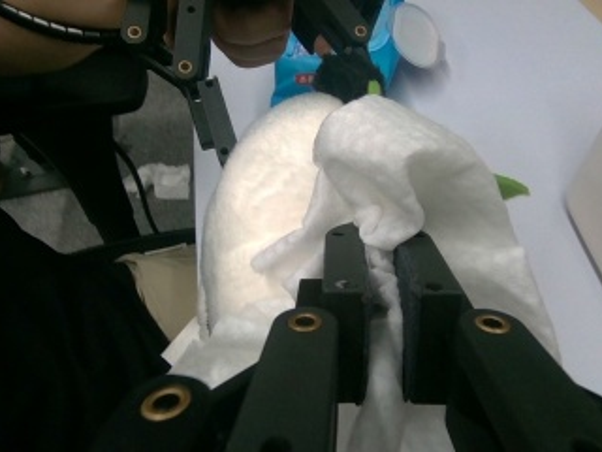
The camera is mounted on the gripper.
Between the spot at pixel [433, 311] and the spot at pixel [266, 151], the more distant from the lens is the spot at pixel [266, 151].
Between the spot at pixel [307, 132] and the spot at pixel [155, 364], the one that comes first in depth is the spot at pixel [307, 132].
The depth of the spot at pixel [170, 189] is 129 centimeters.
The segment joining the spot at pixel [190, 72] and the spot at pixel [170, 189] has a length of 118 centimeters.
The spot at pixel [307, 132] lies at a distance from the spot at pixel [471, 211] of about 7 centimeters.
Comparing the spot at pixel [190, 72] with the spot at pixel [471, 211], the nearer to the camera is the spot at pixel [471, 211].
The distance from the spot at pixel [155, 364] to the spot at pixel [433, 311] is 40 centimeters.
